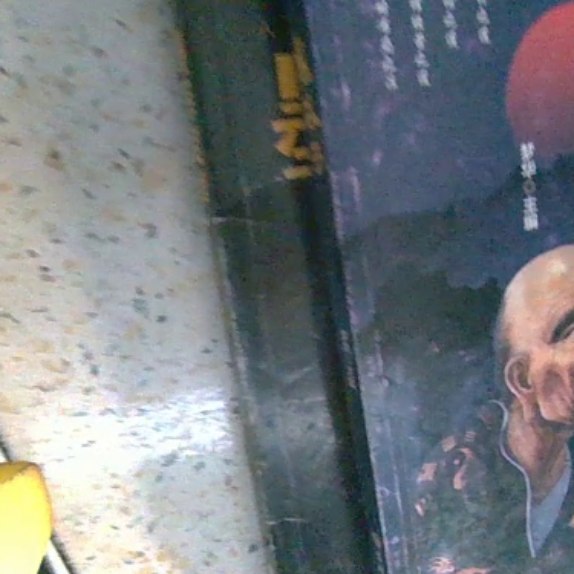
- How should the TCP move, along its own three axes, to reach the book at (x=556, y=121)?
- 0.051 meters right / 0.042 meters up / 0.078 meters forward
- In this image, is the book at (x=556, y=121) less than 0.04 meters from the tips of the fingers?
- No
